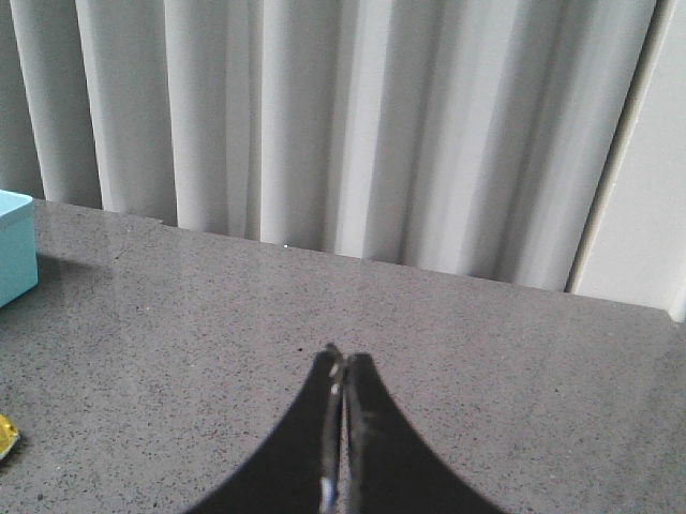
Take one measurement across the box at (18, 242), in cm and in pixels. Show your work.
Physical span ≈ 10.7 cm
Edge pixels: (18, 194), (18, 295)
Apparent span = 295 − 194 = 101 px
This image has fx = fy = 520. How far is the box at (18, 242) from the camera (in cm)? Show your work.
Depth = focal length × physical span / apparent span = 520 × 10.7 / 101 = 55.1 cm
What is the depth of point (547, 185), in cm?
65.4
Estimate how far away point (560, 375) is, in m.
0.54
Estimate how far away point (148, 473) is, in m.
0.39
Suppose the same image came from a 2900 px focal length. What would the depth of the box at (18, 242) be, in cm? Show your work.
Depth = focal length × physical span / apparent span = 2900 × 10.7 / 101 = 307.2 cm
